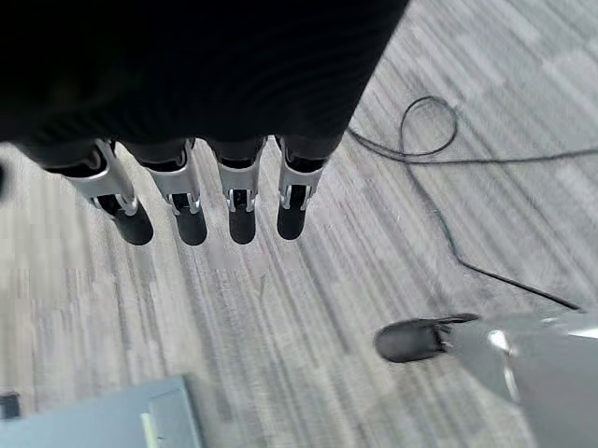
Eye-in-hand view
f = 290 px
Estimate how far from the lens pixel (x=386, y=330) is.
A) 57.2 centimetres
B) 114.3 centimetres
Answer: A)
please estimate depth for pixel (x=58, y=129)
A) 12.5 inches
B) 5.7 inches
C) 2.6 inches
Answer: C)
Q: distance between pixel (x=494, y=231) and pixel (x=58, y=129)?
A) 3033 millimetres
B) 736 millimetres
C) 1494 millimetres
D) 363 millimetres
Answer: B)
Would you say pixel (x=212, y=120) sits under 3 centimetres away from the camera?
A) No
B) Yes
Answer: A)
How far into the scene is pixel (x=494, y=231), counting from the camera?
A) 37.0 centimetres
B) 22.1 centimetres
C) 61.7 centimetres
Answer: C)
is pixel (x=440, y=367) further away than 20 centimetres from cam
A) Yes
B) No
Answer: A)
